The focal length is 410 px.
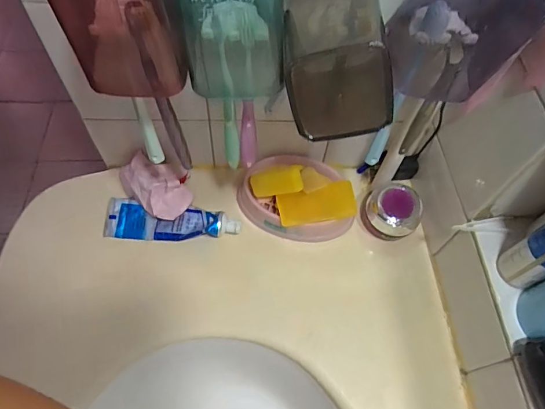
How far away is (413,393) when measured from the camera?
17.88 inches

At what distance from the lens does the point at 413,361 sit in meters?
0.466

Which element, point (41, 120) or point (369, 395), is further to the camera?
point (41, 120)

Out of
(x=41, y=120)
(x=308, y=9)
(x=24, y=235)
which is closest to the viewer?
(x=308, y=9)

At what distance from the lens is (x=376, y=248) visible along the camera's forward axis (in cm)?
52.9

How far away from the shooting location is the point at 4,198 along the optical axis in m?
1.434

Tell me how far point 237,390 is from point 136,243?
233mm

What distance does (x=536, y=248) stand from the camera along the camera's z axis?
1.168 ft

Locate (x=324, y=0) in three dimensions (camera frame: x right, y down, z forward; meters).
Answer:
(0.035, -0.138, 0.278)

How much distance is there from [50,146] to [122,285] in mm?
1266

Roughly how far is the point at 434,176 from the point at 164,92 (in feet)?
1.324

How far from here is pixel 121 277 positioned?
501 millimetres

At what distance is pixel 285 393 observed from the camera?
0.540 meters

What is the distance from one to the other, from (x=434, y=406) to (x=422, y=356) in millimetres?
52

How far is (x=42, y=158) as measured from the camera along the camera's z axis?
1.480 meters

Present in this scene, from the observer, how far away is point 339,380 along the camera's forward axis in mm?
462

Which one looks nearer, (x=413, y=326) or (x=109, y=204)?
(x=413, y=326)

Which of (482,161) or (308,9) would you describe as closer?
(308,9)

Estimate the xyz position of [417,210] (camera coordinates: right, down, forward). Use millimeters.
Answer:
(176, 7, 500)

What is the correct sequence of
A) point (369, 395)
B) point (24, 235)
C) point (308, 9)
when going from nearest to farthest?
point (308, 9), point (369, 395), point (24, 235)

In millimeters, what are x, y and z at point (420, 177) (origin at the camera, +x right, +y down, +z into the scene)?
(208, -38, 576)

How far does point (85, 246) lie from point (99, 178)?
3.97 inches

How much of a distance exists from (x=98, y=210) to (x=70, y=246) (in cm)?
5.5
